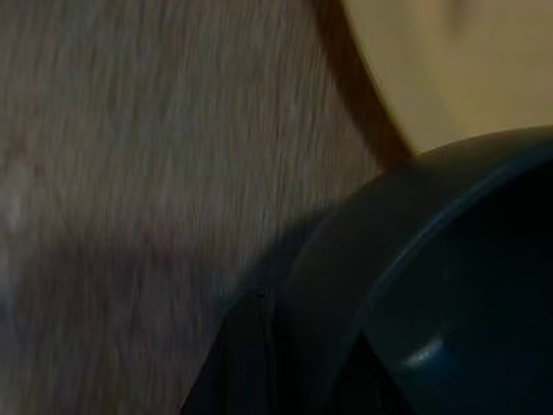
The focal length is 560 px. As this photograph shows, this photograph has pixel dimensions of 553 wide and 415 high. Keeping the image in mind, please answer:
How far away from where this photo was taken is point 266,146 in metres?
0.154

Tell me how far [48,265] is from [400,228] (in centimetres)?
8.4

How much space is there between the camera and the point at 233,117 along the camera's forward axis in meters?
0.151

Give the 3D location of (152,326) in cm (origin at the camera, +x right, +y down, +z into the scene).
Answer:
(-3.0, 2.9, 13.1)

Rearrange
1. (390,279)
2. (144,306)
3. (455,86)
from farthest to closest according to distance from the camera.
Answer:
(455,86) → (144,306) → (390,279)

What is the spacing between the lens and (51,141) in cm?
12.9

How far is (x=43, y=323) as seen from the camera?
12.1cm

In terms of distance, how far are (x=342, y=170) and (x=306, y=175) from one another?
0.039 feet

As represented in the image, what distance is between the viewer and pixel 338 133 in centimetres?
16.5

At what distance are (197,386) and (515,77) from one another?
0.521 ft

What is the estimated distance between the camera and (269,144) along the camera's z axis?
0.154 metres

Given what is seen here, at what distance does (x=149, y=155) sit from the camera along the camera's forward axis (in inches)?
5.49

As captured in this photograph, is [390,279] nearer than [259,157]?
Yes

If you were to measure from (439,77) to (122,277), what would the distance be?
0.108 m

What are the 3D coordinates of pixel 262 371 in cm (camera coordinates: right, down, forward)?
(-0.2, 2.2, 7.6)

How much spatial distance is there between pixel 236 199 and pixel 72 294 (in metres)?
0.048

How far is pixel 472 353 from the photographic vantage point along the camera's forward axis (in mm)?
147

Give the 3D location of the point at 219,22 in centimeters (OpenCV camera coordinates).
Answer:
(-1.6, -5.1, 15.5)

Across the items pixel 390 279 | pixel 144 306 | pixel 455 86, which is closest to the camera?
pixel 390 279

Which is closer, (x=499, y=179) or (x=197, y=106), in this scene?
(x=499, y=179)

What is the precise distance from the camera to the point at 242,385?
73mm
